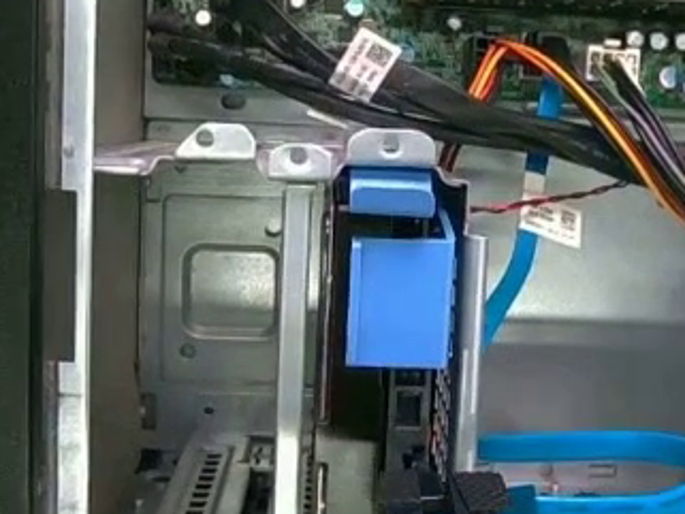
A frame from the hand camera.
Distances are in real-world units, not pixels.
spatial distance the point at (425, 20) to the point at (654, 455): 173 millimeters
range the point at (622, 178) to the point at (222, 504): 163 millimeters
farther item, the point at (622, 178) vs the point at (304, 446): the point at (622, 178)
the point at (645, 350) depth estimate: 339 millimeters
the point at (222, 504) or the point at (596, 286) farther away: the point at (596, 286)
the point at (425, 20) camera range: 297 millimeters
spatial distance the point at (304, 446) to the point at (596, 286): 189 millimeters
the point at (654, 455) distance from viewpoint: 189 millimeters
